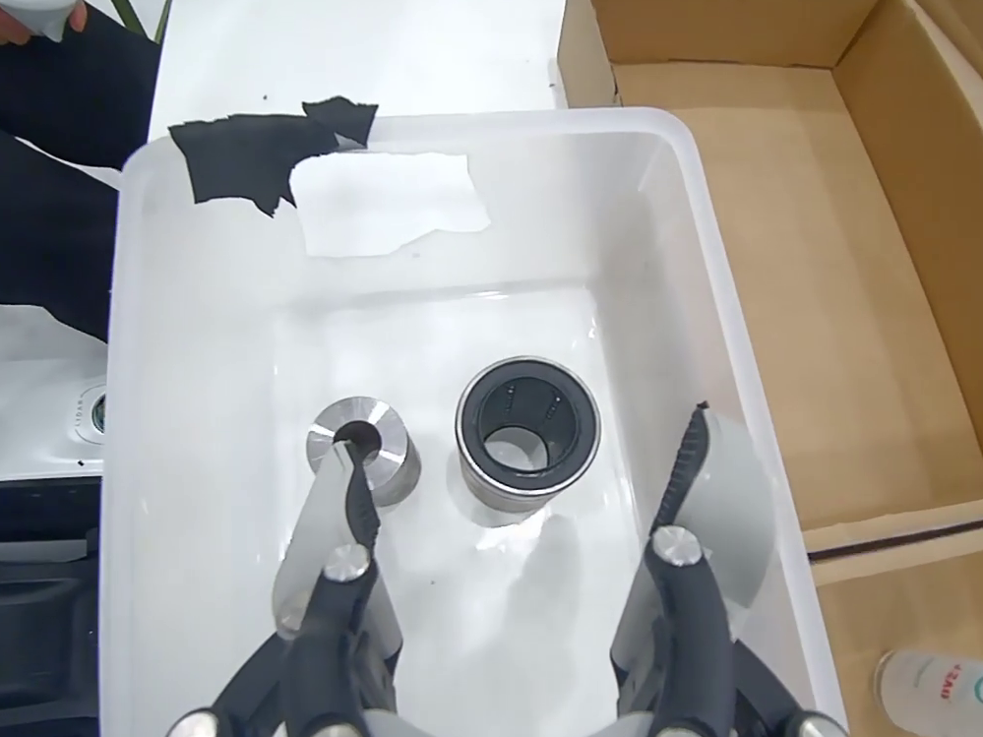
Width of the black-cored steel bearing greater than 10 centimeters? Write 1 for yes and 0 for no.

0

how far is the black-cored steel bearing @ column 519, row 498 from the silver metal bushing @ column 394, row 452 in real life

5.0 centimeters

